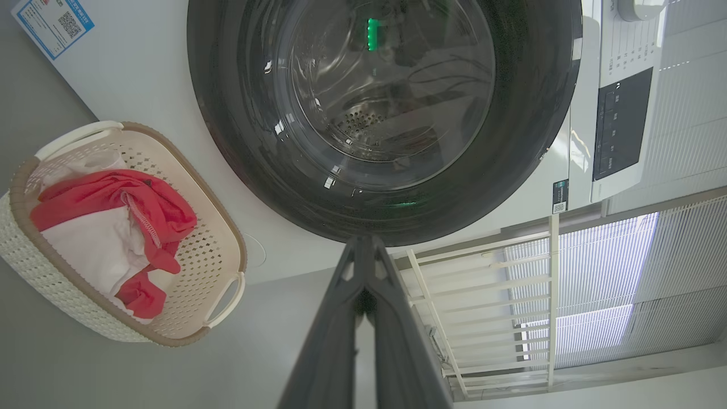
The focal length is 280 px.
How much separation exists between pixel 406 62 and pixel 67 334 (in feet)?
1.871

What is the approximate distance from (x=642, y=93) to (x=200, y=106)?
61.0 cm

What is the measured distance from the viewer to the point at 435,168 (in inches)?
16.87

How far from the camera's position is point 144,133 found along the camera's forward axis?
384mm

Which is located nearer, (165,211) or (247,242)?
(165,211)

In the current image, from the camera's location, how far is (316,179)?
447 millimetres

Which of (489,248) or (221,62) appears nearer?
(221,62)

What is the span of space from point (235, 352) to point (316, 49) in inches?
24.01

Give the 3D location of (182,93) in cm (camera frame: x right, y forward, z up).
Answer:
(-26.5, 39.9, 15.3)

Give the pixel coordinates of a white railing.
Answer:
(488, 306)

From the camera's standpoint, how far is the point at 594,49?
0.337m

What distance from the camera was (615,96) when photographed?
369 mm

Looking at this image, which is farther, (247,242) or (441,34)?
(247,242)

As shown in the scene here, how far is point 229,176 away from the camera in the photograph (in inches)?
18.52

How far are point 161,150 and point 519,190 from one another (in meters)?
0.563

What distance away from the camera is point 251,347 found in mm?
631

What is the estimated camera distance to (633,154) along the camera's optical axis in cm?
41.9

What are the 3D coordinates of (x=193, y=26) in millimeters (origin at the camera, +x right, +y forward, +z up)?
(-201, 321, 205)
